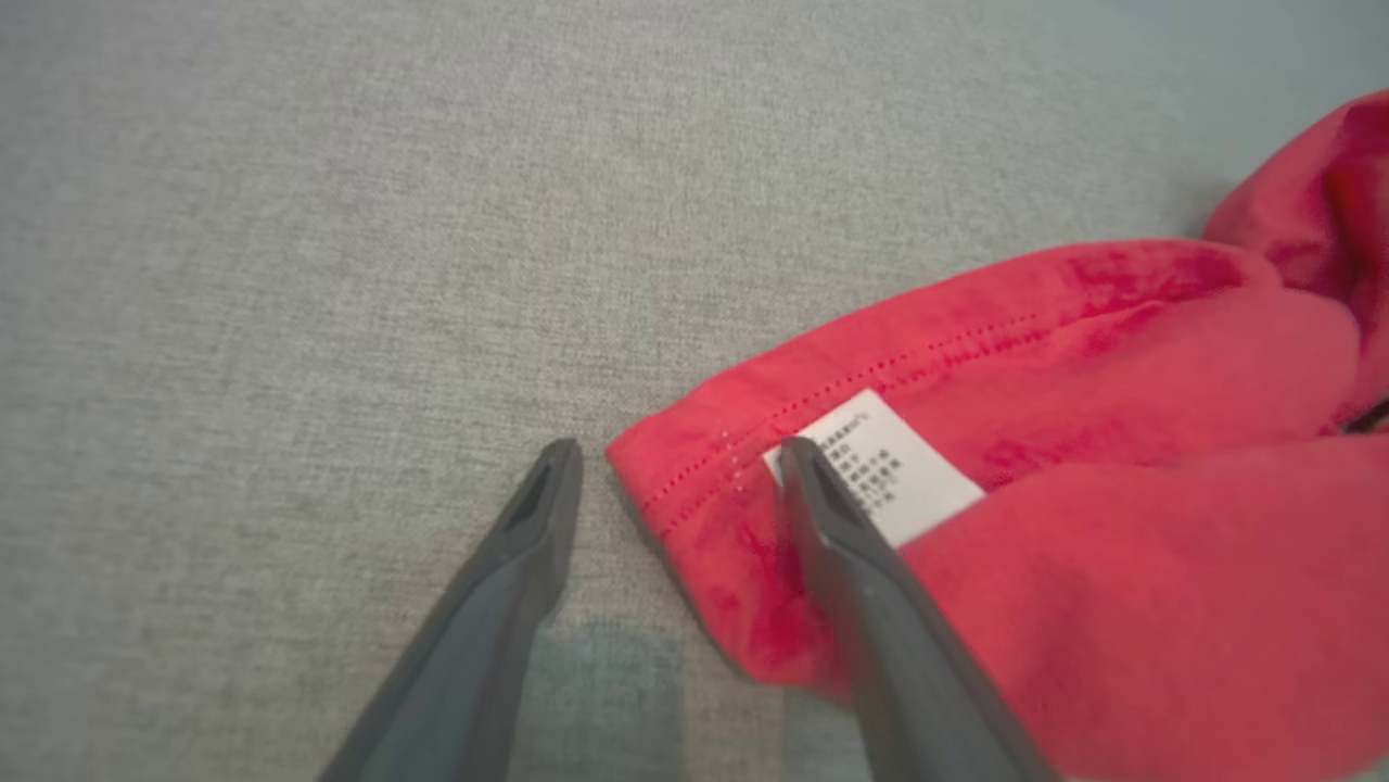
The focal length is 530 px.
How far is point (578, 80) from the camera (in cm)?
13.7
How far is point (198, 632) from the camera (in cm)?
7.8
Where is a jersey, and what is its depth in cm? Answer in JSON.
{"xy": [1085, 566], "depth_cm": 8.7}
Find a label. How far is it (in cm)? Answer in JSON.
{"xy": [890, 468], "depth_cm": 10.1}
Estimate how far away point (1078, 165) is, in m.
0.172
